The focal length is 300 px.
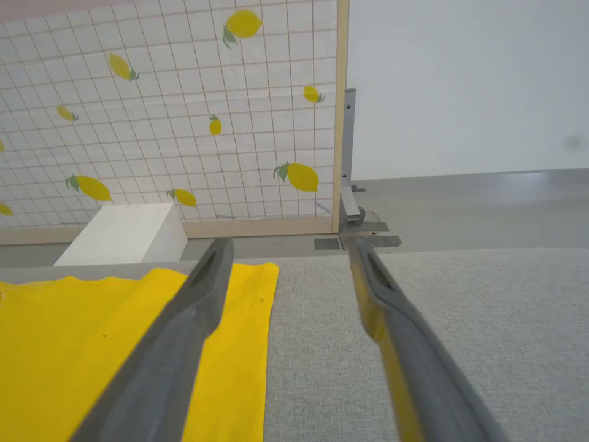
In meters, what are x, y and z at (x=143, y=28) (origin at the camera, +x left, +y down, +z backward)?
(0.312, -0.400, -0.603)

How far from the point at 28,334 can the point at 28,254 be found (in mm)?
925

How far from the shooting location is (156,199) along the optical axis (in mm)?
862

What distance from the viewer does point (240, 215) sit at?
89.9 cm

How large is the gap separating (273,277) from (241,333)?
0.075m

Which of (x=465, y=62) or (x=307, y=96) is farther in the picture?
(x=465, y=62)

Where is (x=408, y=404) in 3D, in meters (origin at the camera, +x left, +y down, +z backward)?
(-0.023, 0.037, -0.062)

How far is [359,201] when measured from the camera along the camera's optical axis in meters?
1.076

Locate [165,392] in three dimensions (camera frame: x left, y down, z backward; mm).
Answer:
(25, 34, -58)

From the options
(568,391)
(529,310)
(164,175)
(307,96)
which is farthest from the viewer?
(164,175)

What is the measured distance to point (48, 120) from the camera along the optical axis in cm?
71.4

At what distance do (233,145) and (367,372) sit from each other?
2.114ft

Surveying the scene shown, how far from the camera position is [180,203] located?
0.873m

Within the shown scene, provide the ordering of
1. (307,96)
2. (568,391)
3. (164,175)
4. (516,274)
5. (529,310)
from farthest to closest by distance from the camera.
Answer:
1. (164,175)
2. (307,96)
3. (516,274)
4. (529,310)
5. (568,391)

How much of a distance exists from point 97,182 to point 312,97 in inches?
25.18

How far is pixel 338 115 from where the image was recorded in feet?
2.362

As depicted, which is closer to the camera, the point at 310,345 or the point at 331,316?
the point at 310,345

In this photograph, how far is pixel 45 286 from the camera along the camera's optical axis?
33.1 cm

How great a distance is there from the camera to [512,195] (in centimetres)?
105.1

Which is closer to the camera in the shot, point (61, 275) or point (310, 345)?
point (310, 345)

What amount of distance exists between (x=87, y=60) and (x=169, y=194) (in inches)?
14.60

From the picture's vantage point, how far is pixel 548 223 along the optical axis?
931 mm

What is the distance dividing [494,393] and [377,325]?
0.208m
